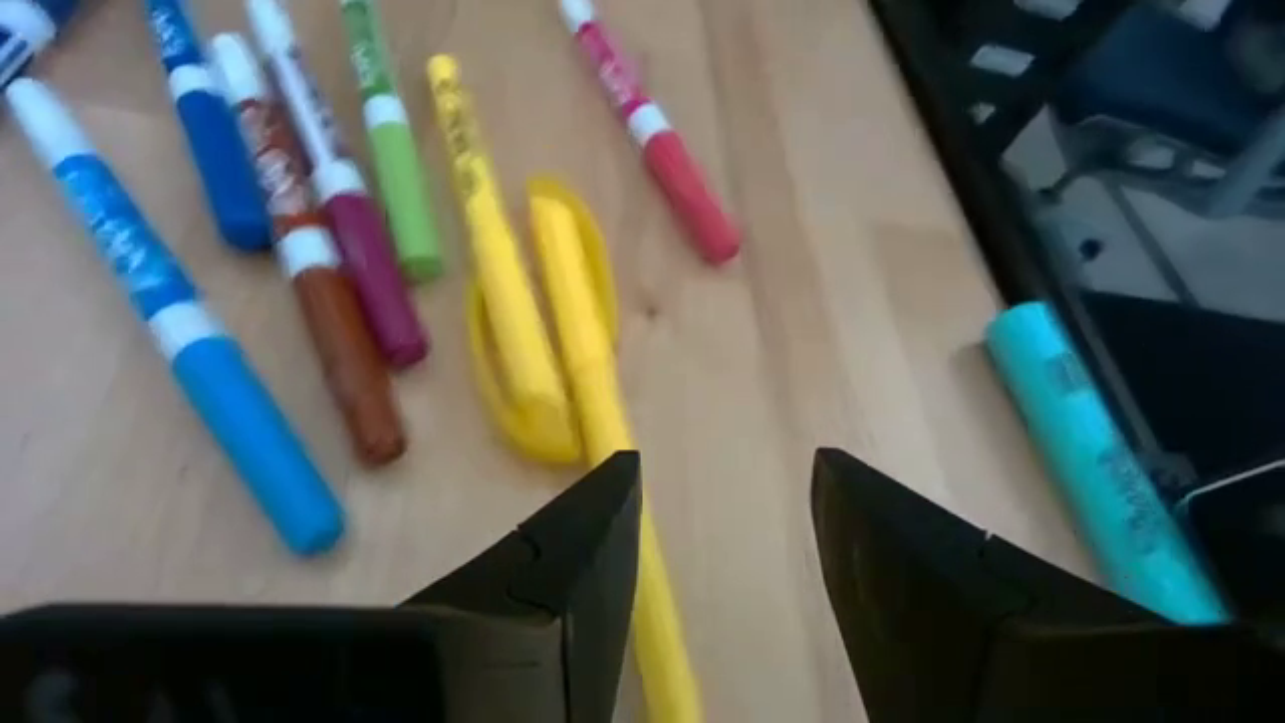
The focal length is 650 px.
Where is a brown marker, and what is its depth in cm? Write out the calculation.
Location: (350, 354)
Opposite edges: (280, 258), (332, 237)
Size in pixels = √((332 - 280)² + (258 - 237)²) = 56 px
Actual size ≈ 1.2 cm
Distance = focal length · actual size / size in pixels = 650 · 1.2 / 56 = 13.9 cm
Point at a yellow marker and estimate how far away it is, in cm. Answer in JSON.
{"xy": [525, 394], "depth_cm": 14.0}
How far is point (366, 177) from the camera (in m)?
0.17
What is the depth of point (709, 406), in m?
0.17
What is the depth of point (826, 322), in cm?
19.6
